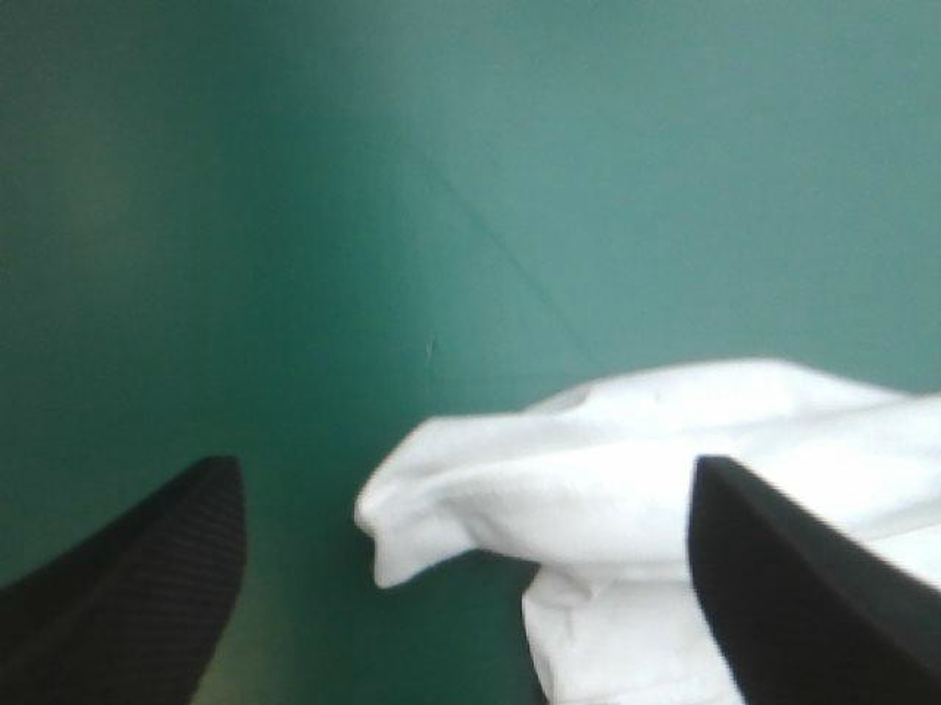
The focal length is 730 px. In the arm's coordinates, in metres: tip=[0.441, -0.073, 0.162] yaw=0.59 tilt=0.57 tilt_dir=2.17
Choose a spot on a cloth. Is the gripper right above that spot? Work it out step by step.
Cloth: at (574, 483)
Where the gripper would land: (475, 490)
Error right in the image ≈ 0.028 m
Error up in the image ≈ 0.000 m
Image right, in the arm's axes = (cos(yaw), sin(yaw)) = (cos(0.59), sin(0.59)) = (0.831, 0.556)
Image up, in the arm's axes = (-sin(yaw), cos(yaw)) = (-0.556, 0.831)
Move = error right × image right + error up × image up = 0.028 × (0.831, 0.556) + 0.000 × (-0.556, 0.831) = (0.023, 0.016) m
Target = tip + move = (0.441, -0.073) + (0.023, 0.016) = (0.464, -0.057) m
Distance to move = √(0.023² + 0.016²) = 0.028 m
Lined up (within 0.02 m)? 0.028 ≥ 0.02, so no
